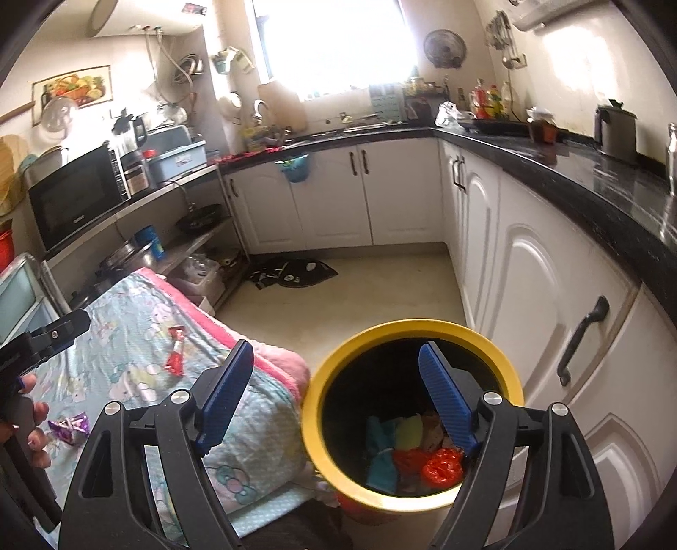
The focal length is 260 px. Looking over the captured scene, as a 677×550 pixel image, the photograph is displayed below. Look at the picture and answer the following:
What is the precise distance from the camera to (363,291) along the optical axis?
1.336 metres

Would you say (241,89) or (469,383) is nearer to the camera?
(469,383)

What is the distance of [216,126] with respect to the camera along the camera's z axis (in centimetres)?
150.2

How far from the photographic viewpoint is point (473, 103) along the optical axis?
1.066 metres

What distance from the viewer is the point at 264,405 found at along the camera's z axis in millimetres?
248

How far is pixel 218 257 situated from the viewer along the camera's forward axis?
4.958 ft

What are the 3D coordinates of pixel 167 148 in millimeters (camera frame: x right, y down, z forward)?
(-1067, -816, 1231)

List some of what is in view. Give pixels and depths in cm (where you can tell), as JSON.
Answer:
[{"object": "cartoon-print cloth", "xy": [127, 322], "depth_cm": 42.0}, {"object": "red bag", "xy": [442, 461], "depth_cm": 26.4}, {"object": "red snack wrapper", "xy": [176, 353], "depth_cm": 31.6}, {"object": "black handle", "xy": [576, 341]}, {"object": "yellow-rimmed bin", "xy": [406, 328], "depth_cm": 37.2}, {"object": "purple wrapper", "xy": [70, 423]}]

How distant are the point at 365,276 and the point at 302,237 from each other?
0.466 metres

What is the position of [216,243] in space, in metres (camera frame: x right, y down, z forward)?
(-0.841, -0.239, 1.667)

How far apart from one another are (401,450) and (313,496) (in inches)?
7.36

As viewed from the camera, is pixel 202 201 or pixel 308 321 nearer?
pixel 308 321

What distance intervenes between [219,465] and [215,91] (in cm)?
206.2

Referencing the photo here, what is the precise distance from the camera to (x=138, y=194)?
2.943ft

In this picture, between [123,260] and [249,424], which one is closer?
[249,424]

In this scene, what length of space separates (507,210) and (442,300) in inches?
30.94

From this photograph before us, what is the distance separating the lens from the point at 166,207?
55.37 inches

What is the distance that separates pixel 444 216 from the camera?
51.39 inches
